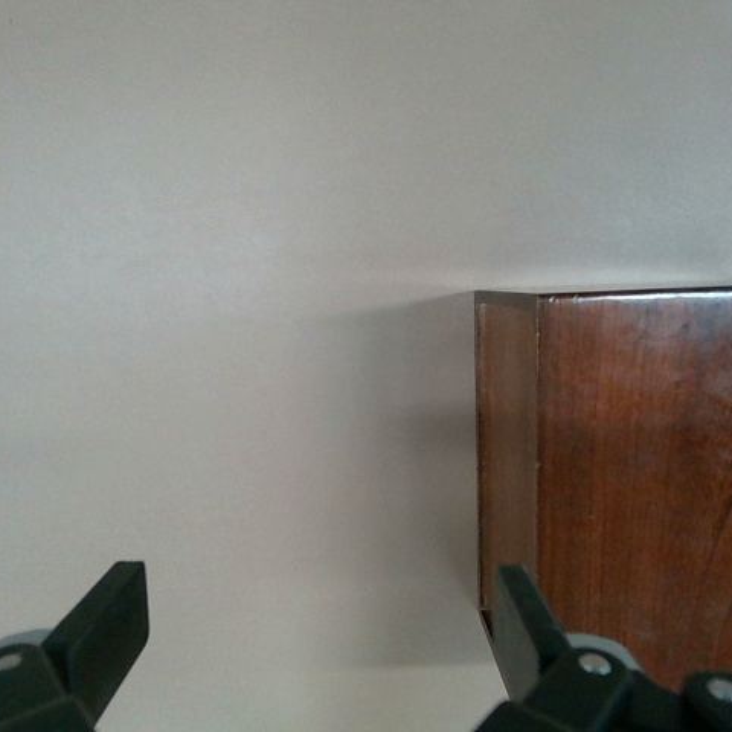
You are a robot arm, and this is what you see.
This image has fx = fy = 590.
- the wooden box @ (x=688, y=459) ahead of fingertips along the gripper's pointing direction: 228mm
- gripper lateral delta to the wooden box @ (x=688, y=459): right: 232mm
